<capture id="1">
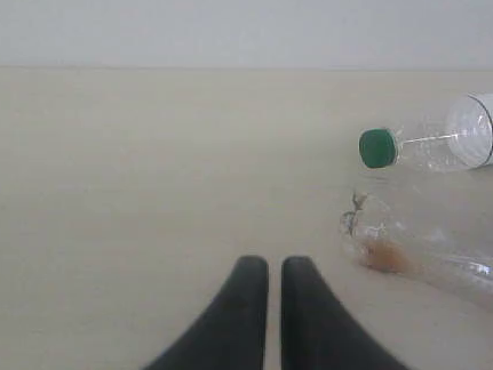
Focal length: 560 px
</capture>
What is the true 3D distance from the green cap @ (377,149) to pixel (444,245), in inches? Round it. 4 in
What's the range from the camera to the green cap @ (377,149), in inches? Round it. 18 in
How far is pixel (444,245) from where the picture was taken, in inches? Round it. 16 in
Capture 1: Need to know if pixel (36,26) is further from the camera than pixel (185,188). Yes
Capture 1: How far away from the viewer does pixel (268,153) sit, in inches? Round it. 21 in
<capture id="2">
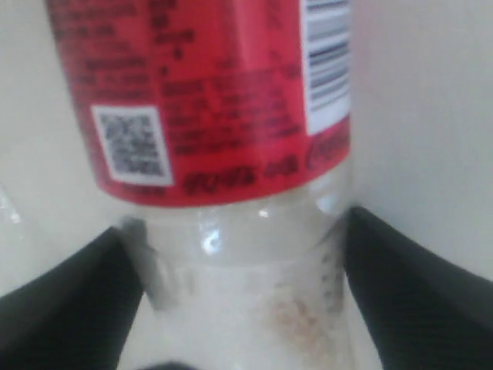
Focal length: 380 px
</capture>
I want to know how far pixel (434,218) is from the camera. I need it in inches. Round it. 5 in
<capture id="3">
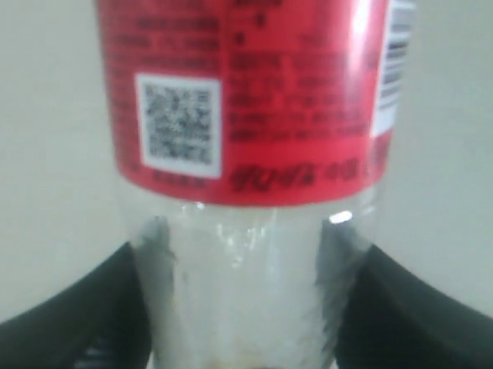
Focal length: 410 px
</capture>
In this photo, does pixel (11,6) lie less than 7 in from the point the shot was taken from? No
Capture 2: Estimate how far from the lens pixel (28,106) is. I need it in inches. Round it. 7 in
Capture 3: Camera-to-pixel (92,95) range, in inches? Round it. 11 in
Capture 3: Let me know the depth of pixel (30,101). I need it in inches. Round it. 11 in
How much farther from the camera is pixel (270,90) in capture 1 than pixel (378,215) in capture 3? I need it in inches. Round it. 14 in
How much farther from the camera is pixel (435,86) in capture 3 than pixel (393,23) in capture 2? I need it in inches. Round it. 7 in
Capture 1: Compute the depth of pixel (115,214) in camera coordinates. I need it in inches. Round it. 18 in
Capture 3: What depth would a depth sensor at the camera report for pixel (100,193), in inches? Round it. 11 in
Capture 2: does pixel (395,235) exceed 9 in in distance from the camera No
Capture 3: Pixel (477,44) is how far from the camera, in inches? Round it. 12 in
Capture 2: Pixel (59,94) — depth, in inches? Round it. 6 in
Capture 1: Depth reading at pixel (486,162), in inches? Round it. 19 in
